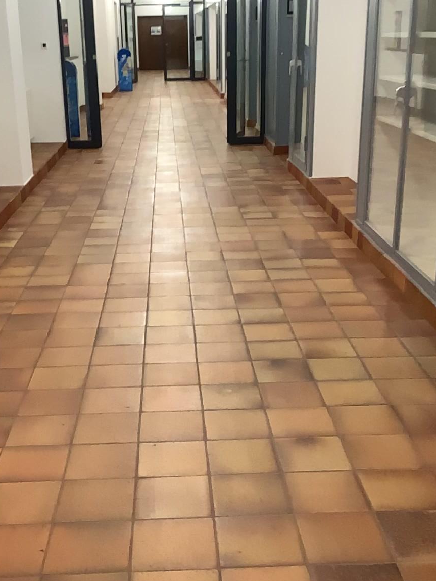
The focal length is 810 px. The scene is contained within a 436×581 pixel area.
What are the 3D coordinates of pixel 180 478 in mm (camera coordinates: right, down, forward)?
(-128, 633, 2698)

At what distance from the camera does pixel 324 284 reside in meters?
4.69

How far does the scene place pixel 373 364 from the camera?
3.59 meters

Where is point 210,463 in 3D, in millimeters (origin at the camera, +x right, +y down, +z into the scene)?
(-27, 601, 2795)

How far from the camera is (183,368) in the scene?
3.59m

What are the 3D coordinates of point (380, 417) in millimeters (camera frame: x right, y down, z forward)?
(625, 487, 3106)

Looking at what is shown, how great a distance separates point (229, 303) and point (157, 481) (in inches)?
72.2

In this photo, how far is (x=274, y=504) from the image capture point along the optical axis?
8.32 feet

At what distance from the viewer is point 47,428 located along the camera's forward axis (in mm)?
3044

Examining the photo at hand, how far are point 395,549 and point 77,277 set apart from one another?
9.94 feet

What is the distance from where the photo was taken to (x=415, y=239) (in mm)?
4502

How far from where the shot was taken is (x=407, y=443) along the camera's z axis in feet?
9.53

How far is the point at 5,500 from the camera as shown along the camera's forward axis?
8.38 feet

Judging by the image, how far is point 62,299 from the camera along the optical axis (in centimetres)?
450
